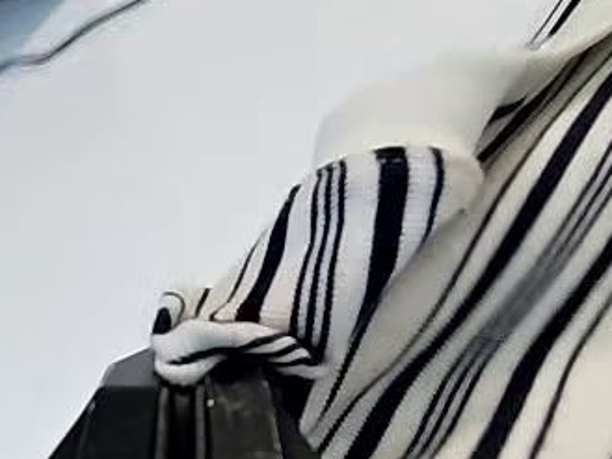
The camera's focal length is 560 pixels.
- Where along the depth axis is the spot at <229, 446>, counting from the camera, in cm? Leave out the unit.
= 6.3
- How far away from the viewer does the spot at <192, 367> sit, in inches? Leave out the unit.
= 3.0
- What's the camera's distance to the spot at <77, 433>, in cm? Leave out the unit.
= 6.4
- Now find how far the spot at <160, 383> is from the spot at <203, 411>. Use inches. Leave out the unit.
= 0.4
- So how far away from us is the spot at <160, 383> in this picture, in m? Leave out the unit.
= 0.075
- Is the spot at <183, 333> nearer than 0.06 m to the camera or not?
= Nope
